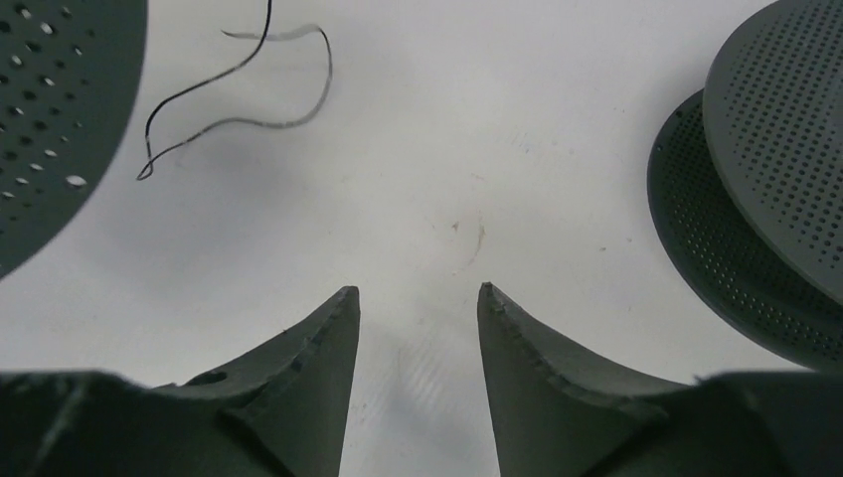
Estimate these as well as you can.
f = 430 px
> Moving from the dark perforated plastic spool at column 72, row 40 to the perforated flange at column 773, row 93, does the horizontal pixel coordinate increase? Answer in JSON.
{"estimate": "yes"}
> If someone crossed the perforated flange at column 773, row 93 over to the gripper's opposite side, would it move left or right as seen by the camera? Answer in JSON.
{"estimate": "left"}
